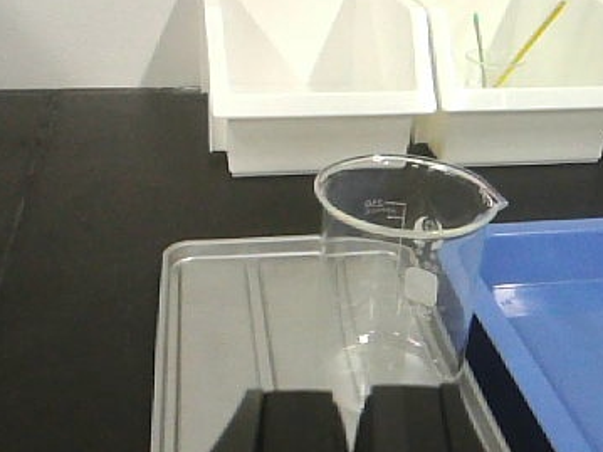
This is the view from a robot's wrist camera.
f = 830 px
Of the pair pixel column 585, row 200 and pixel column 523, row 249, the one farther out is pixel column 585, row 200.
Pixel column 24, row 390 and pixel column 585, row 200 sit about thirty-nine centimetres from each other.
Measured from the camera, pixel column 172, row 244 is forty-eight centimetres away.
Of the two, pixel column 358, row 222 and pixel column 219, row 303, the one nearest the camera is pixel column 358, row 222.
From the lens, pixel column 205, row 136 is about sixty-six centimetres away.
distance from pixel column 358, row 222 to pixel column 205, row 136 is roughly thirty-six centimetres
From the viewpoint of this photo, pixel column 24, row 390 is thirty-eight centimetres away.
